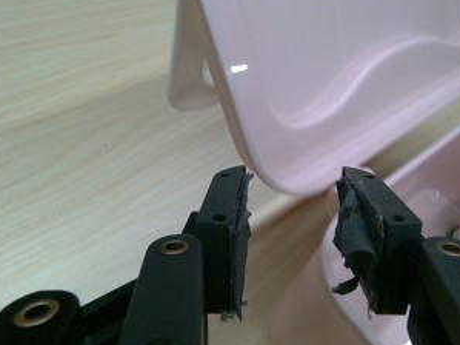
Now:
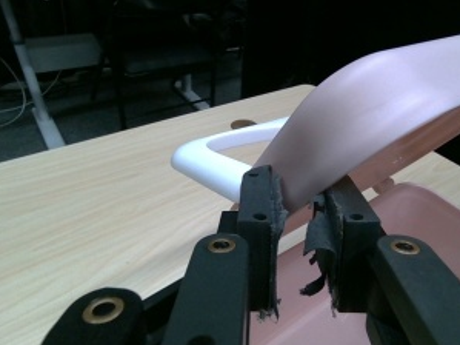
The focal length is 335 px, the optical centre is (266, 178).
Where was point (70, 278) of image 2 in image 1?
[29, 161]
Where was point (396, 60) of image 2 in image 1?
out of view
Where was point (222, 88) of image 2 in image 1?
out of view
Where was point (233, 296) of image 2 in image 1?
on the gripper
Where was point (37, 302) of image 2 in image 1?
out of view
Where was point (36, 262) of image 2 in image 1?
out of view
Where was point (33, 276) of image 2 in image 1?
out of view
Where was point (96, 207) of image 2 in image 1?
[58, 73]
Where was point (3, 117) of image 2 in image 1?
out of view
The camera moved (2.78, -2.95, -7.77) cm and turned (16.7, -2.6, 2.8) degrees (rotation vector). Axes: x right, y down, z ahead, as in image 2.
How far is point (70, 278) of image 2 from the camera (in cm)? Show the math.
Same point in image 1: (29, 161)
Lens distortion: small
With the camera's turn undone = (29, 161) rotated by (-16.7, 2.6, -2.8) degrees = (46, 271)
Disparity in x = 46 - 70 = -24 px
Pixels from centre = 46 - 266 = -220 px
Depth = (focal length × move right - pixels from centre × move ahead) / disparity = (335 × 2.78 - (-220) × (-7.77)) / (-24) = (931.3 - 1709.4) / (-24) = -778.1 / (-24) = 32.4 cm
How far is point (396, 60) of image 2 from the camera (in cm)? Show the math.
Same point in image 1: out of view, so can't triangulate
Depth ≈ 9.1 cm
